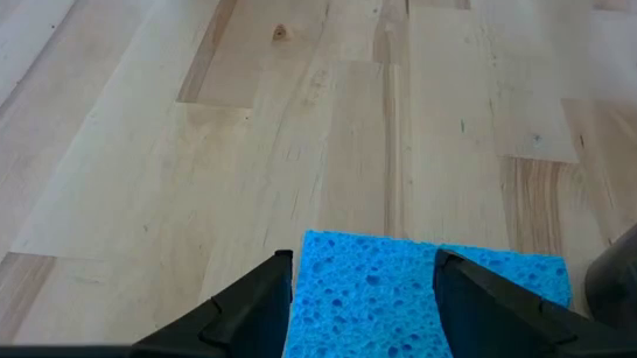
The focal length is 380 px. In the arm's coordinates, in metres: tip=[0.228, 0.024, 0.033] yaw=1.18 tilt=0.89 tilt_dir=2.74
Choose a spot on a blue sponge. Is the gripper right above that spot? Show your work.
Blue sponge: at (404, 313)
Spot straight below the gripper: (357, 301)
Gap right in the picture ≈ 0.017 m
Gap up in the picture ≈ -0.004 m
Picture right, in the arm's axes = (cos(yaw), sin(yaw)) = (cos(1.18), sin(1.18)) = (0.381, 0.925)
Picture up, in the arm's axes = (-sin(yaw), cos(yaw)) = (-0.925, 0.381)
Move = gap right * picture right + gap up * picture up = 0.017 * (0.381, 0.925) + (-0.004) * (-0.925, 0.381) = (0.010, 0.014) m
Target = tip + move = (0.228, 0.024) + (0.010, 0.014) = (0.238, 0.038) m
Length of the move = sqrt(0.010^2 + 0.014^2) = 0.017 m
Lined up (within 0.02 m)? 0.017 < 0.02, so yes
